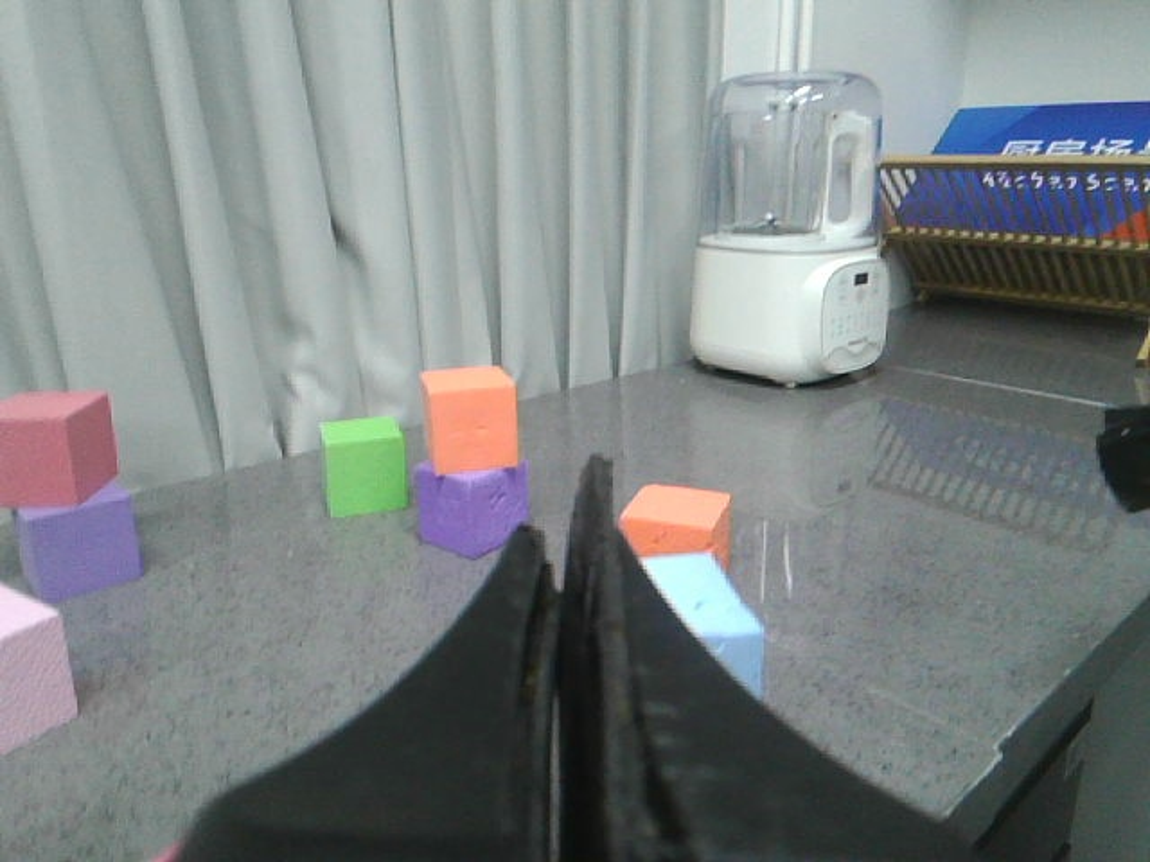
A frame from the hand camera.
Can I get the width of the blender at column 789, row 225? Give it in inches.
Maybe 8.9 in.
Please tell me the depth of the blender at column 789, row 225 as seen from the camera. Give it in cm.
The depth is 107.1 cm.
